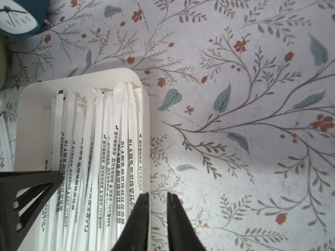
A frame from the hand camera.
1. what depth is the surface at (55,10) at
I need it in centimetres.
approximately 23.3 cm
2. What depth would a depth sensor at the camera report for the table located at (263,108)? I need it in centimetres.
approximately 15.7 cm
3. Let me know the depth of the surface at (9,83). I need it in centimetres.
approximately 24.8 cm
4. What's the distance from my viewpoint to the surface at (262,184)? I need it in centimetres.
approximately 15.3 cm
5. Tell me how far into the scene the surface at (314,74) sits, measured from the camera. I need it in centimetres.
approximately 15.0 cm
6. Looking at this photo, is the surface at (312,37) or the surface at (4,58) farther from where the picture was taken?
the surface at (4,58)
